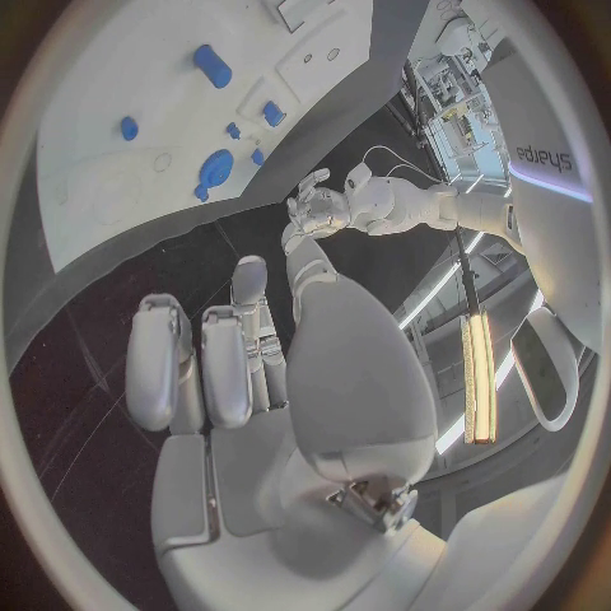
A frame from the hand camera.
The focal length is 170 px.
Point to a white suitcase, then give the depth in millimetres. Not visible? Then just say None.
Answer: None
